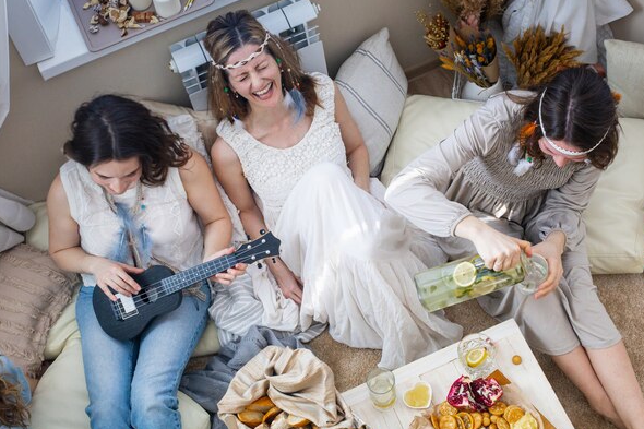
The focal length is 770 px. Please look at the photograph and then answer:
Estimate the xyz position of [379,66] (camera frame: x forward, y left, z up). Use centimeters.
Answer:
(261, -19, 50)

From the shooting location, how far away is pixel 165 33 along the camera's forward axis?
7.54 ft

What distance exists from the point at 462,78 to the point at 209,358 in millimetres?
1330

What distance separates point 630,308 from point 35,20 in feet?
6.31

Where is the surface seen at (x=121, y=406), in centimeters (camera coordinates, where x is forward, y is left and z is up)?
(209, 54, -52)

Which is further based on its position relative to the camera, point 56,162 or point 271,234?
point 56,162

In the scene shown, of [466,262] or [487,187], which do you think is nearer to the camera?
[466,262]

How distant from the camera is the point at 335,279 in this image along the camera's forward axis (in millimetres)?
2166

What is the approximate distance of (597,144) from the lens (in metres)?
1.77

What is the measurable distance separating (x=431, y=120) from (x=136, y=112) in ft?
3.37

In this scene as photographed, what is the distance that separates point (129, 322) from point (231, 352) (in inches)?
13.2

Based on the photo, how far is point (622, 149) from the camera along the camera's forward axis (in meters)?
2.41

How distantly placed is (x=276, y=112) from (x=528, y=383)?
1.03 meters

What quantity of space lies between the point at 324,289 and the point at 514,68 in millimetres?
1104

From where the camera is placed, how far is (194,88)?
2360 millimetres

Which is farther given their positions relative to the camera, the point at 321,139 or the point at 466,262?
the point at 321,139

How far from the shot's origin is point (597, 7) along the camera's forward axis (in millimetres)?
2581

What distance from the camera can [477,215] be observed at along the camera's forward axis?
224 centimetres

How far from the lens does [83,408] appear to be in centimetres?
216

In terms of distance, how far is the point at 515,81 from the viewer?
2745 mm

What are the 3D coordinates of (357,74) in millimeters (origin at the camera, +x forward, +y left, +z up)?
(2568, -118, 466)
